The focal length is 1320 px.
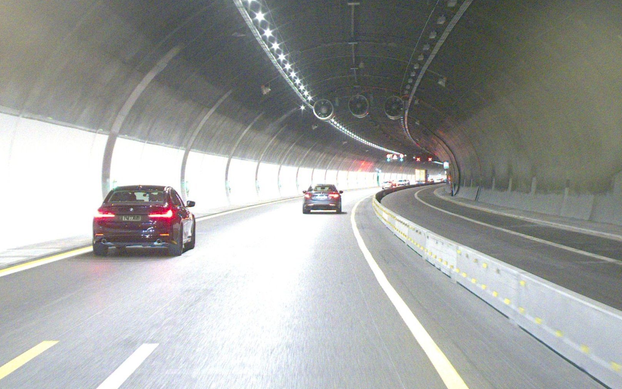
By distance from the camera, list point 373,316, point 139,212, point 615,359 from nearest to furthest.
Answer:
point 615,359
point 373,316
point 139,212

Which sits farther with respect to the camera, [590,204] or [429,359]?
[590,204]

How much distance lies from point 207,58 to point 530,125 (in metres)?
21.1

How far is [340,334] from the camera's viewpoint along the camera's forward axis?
13228 mm

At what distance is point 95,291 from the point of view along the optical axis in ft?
60.7

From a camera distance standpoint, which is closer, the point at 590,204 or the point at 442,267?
the point at 442,267

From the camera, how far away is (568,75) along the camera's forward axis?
46826 millimetres

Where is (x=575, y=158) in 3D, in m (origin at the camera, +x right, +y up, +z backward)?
(10.80, 1.47, -54.03)

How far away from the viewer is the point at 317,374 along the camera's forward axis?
34.8 ft

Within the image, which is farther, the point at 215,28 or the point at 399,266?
the point at 215,28

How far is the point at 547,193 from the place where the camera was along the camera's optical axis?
202ft

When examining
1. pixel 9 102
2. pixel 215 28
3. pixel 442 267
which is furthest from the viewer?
pixel 215 28

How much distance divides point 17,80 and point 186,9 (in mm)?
10205

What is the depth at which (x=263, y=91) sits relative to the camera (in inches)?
2778

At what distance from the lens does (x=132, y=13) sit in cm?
3316

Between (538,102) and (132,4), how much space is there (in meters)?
28.3

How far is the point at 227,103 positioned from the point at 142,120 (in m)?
17.8

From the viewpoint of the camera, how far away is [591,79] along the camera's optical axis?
4357 centimetres

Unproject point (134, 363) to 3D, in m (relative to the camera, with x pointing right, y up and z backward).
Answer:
(-1.49, -1.42, -11.18)

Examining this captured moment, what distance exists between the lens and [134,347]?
1236cm

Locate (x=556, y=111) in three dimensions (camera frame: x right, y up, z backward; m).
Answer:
(10.10, 3.39, -54.27)

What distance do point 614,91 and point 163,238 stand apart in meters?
21.2

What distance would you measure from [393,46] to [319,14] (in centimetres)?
1447
